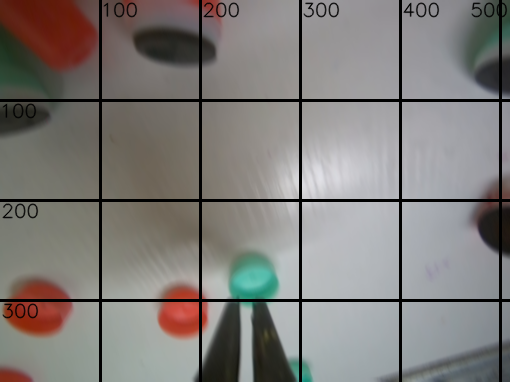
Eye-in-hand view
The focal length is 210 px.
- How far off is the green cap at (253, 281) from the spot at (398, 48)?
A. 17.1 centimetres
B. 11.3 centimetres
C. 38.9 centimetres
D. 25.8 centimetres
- B
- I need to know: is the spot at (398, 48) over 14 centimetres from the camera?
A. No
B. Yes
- A
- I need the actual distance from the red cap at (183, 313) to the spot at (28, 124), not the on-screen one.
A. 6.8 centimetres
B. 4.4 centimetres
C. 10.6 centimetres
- C
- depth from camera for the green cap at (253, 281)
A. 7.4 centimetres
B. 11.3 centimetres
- B
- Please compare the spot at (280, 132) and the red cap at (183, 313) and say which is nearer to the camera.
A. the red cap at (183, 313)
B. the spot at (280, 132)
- B
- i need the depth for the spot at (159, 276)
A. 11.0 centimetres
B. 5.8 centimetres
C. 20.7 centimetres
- A
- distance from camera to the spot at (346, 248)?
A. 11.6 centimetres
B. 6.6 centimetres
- A
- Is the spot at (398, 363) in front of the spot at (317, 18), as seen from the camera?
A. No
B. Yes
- A
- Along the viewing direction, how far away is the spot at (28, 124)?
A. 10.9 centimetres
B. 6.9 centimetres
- B
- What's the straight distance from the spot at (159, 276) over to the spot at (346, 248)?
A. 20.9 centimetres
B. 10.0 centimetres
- B
